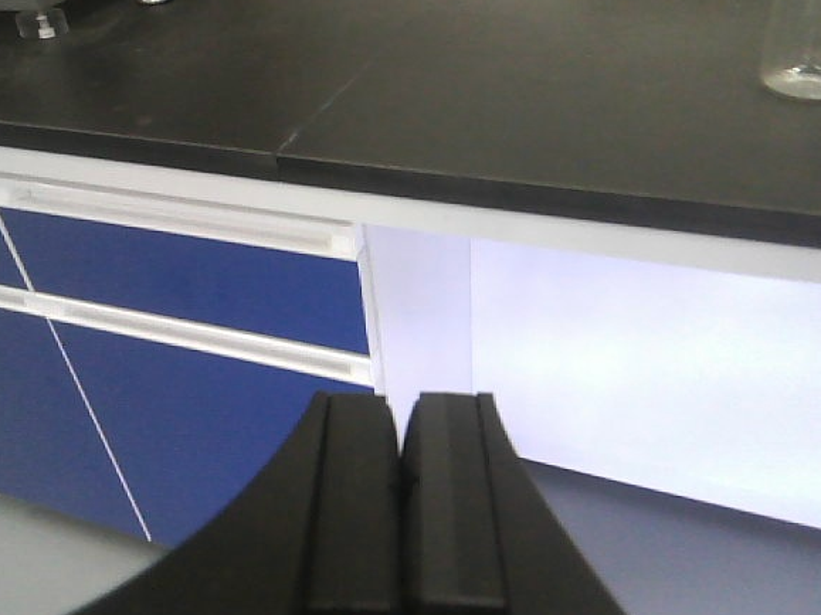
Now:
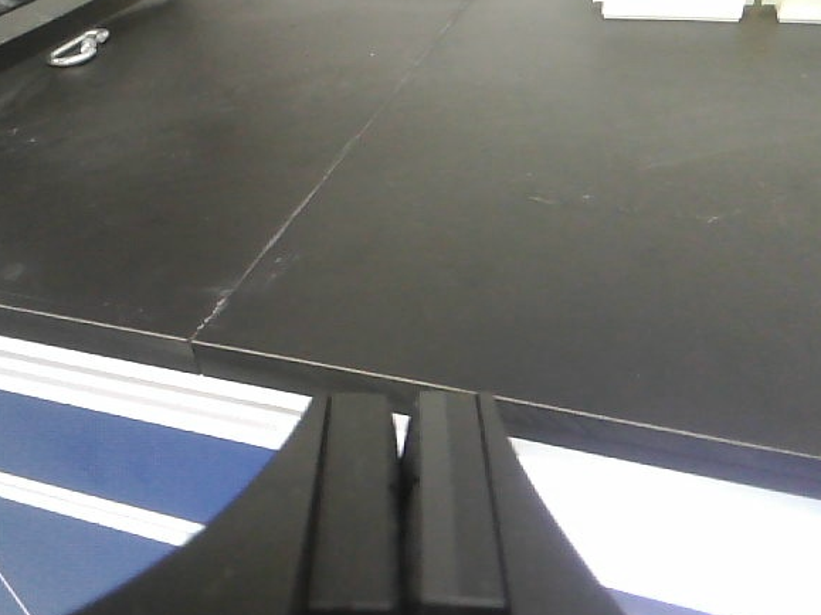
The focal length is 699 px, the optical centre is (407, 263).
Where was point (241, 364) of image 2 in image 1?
[309, 169]
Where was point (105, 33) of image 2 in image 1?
out of view
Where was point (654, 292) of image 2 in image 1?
[593, 125]
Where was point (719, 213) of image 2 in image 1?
[648, 84]
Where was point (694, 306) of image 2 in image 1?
[618, 131]
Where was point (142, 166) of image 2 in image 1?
[225, 64]
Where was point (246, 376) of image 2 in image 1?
[312, 178]
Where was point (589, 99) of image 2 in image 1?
[567, 22]
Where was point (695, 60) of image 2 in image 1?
out of view
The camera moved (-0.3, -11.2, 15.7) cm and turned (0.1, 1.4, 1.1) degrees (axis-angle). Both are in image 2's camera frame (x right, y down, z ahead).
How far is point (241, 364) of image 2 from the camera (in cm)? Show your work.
Match in image 1: (309, 169)
Lens distortion: small
With the camera's turn undone = (309, 169) rotated by (-0.1, -1.4, -1.1) degrees = (290, 172)
Shift in y = 172 − 364 = -192 px
Pixels from centre = 172 − 263 = -91 px
Depth = (focal length × move down − pixels from centre × move ahead) ÷ shift = (699 × (-11.2) − (-91) × 15.7) ÷ (-192) = (-7828.8 − (-1428.7)) ÷ (-192) = -6400.1 ÷ (-192) = 33.3 cm
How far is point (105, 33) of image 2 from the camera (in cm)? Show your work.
Match in image 1: out of view, so can't triangulate
Estimated depth ≈ 76.5 cm
